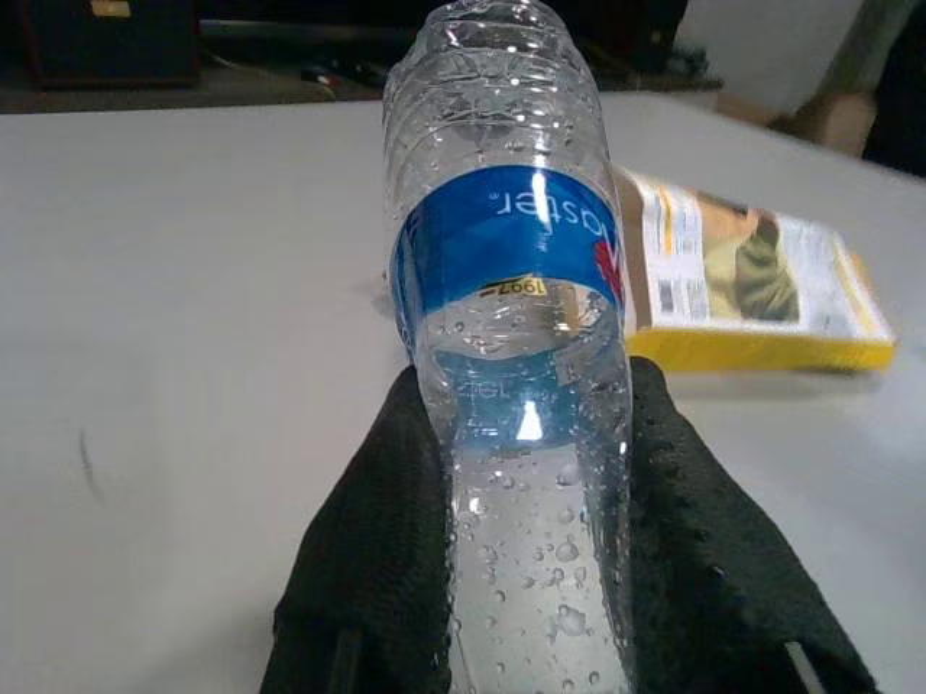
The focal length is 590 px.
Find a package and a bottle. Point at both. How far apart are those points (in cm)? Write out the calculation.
Package: at (738, 285), depth ≈ 28.1 cm
Bottle: at (502, 198), depth ≈ 9.2 cm
Gap across the image ≈ 12.3 cm
Depth gap = 28.1 − 9.2 = 18.9 cm
Total distance = √(gap across the image² + depth gap²) = √(12.3² + 18.9²) = 22.5 cm
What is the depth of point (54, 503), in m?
0.19
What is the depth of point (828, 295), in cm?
29.9
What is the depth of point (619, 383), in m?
0.08
